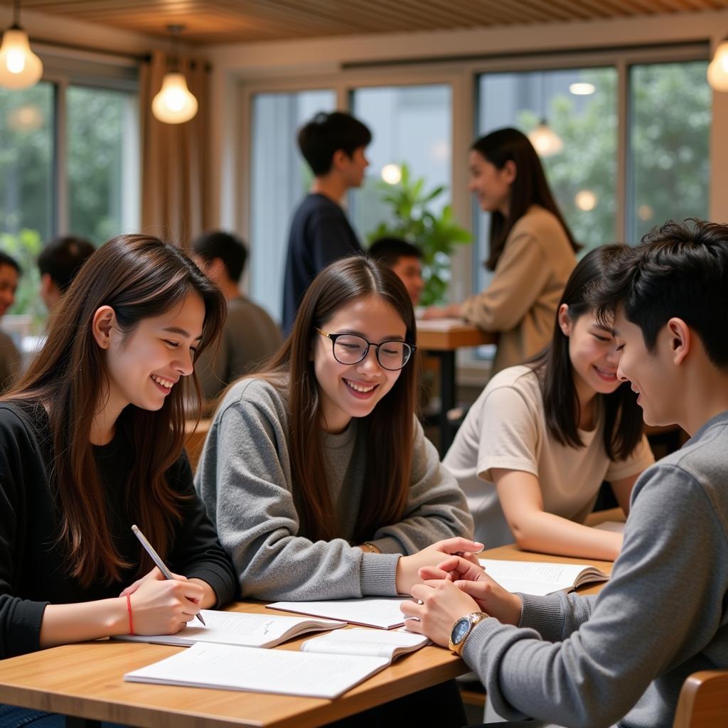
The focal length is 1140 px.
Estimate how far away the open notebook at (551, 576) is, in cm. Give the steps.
Edge pixels: (485, 572), (607, 579)
Physical span ≈ 22.3 cm
Span in pixels = √((607 − 485)² + (579 − 572)²) = 122 px
Distance from the camera = focal length × physical span ÷ span in pixels = 1140 × 22.3 ÷ 122 = 208.4 cm
